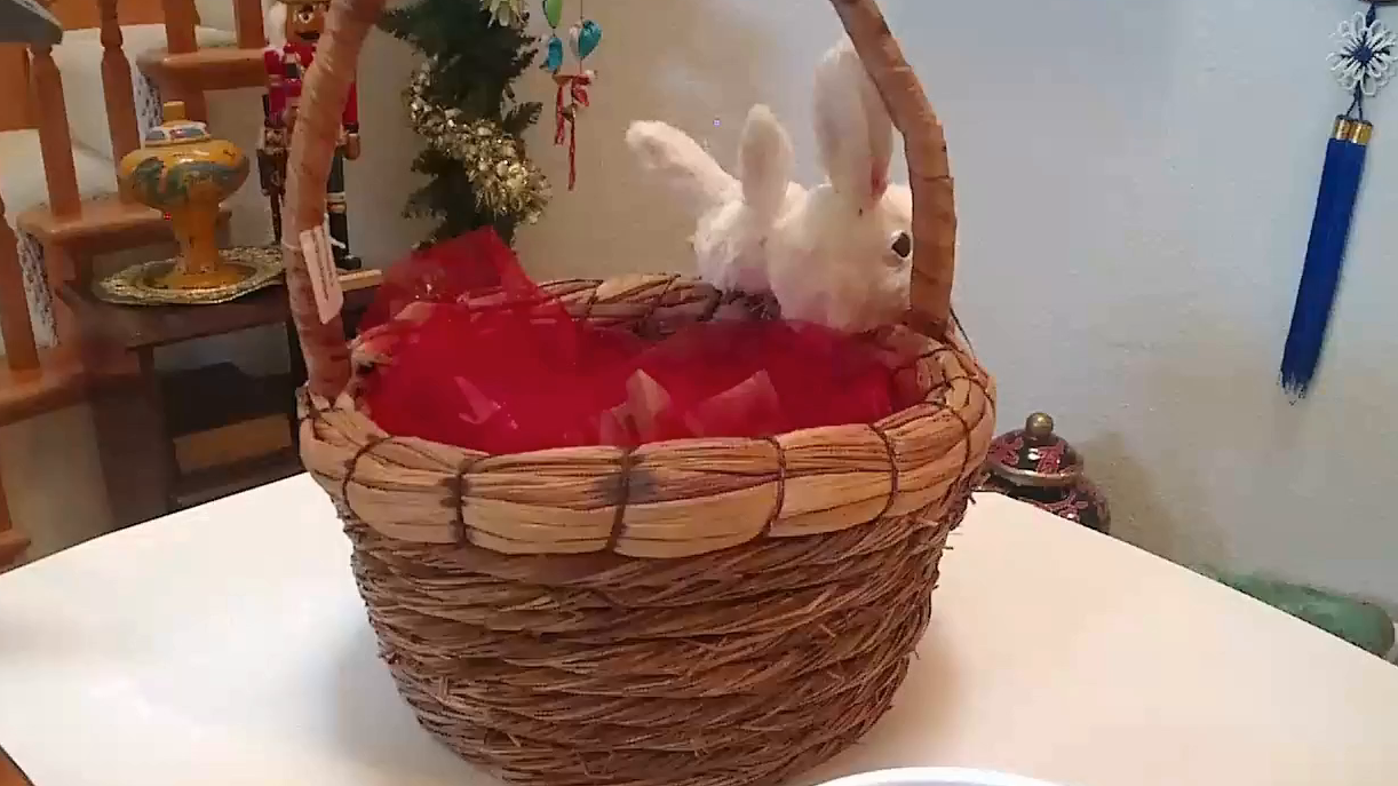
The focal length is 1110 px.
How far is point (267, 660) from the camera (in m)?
0.444
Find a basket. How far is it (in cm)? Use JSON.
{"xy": [661, 621], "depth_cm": 31.2}
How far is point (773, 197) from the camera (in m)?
0.421
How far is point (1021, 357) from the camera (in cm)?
155.0
